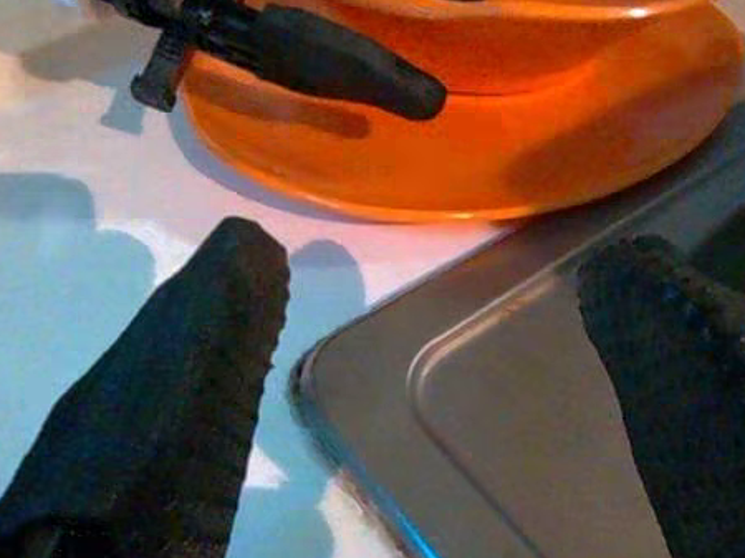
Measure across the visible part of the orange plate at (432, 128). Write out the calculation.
Real span ≈ 19.3 cm
Edges: (213, 150), (730, 100)
Span in the image = √((730 − 213)² + (150 − 100)²) = 519 px
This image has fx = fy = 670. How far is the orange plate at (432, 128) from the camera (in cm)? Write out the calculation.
Distance from the camera = focal length × real span ÷ span in the image = 670 × 19.3 ÷ 519 = 24.9 cm
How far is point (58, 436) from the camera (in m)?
0.062
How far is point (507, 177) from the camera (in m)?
0.225
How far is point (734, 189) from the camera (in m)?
0.238
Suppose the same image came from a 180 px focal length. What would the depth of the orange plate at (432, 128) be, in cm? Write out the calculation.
Distance from the camera = focal length × real span ÷ span in the image = 180 × 19.3 ÷ 519 = 6.7 cm
